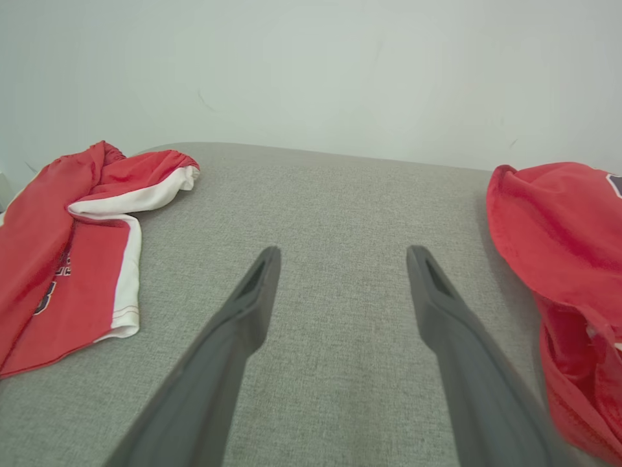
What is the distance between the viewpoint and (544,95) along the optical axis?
488mm

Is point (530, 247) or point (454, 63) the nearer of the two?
point (530, 247)

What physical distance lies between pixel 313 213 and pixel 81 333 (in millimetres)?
193

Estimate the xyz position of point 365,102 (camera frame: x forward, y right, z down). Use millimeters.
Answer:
(550, 97, -229)

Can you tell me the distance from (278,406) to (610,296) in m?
0.22

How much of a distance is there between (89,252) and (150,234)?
46 millimetres

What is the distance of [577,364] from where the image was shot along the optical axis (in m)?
0.16

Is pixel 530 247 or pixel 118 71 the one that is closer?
pixel 530 247

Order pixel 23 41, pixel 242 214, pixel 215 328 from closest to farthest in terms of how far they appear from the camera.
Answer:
pixel 215 328 → pixel 242 214 → pixel 23 41

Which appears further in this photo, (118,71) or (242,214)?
(118,71)

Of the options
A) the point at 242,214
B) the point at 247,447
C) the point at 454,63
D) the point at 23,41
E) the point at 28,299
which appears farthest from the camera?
the point at 23,41

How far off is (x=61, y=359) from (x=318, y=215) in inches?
8.23

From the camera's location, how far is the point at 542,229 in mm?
244

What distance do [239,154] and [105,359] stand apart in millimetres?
304

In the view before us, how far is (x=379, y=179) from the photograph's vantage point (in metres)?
0.36

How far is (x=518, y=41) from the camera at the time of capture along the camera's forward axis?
0.46 meters

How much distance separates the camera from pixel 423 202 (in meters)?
0.32

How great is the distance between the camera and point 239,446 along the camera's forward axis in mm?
152

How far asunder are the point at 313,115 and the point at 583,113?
46.9cm

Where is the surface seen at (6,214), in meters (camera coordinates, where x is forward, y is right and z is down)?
(0.290, -0.271, -0.017)

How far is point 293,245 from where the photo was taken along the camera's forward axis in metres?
0.26

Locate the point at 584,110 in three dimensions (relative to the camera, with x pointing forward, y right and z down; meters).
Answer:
(0.486, 0.467, -0.212)

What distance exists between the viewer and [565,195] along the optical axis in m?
0.24
